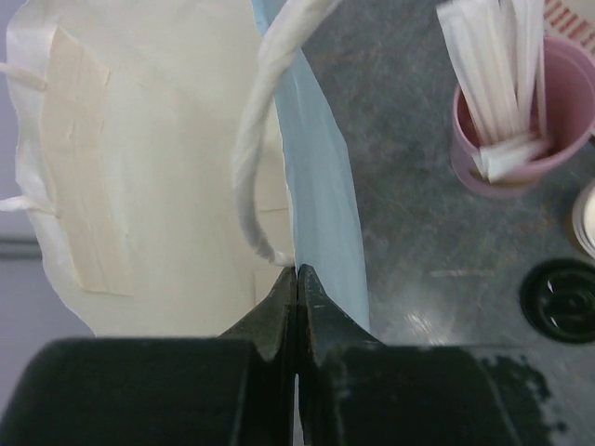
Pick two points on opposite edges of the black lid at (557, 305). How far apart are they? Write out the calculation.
True size ~ 8.4 cm
Edge pixels: (557, 260), (557, 340)
Size in the image = 340 - 260 = 80 px
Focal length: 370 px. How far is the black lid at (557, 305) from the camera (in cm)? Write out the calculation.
Depth = focal length * true size / size in the image = 370 * 8.4 / 80 = 38.9 cm
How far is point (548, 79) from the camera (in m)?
0.31
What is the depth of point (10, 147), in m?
0.43
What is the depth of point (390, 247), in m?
0.46
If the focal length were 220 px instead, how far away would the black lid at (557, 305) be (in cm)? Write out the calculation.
Depth = focal length * true size / size in the image = 220 * 8.4 / 80 = 23.1 cm
